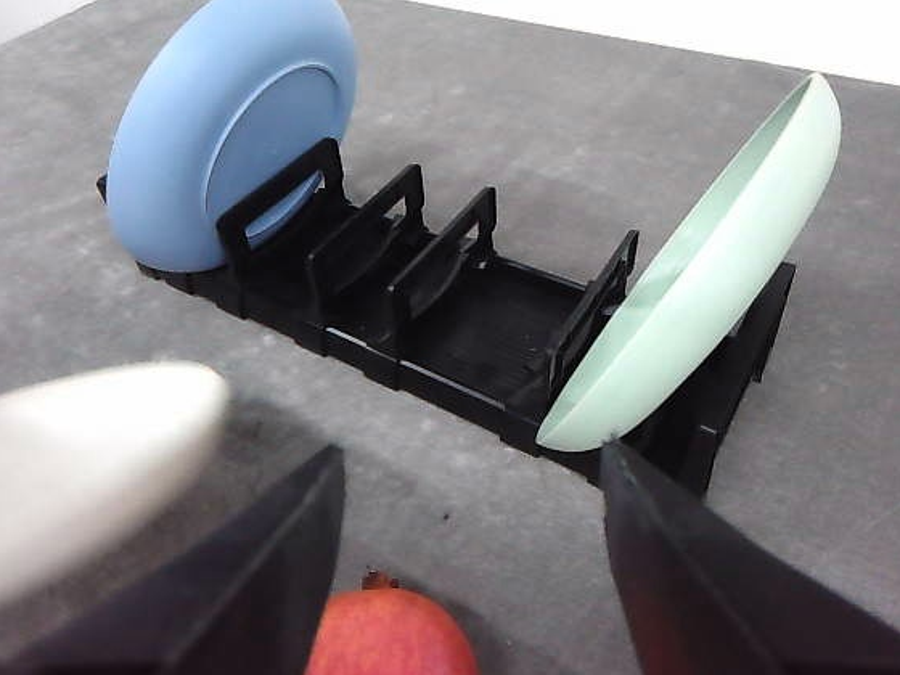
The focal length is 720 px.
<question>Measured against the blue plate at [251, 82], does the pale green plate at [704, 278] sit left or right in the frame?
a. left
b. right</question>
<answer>b.</answer>
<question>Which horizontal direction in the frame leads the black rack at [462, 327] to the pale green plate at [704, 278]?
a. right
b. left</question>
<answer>a.</answer>
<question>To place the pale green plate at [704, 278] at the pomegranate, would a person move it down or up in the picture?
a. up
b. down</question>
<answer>b.</answer>
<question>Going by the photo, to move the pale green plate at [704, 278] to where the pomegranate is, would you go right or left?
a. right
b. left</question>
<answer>b.</answer>
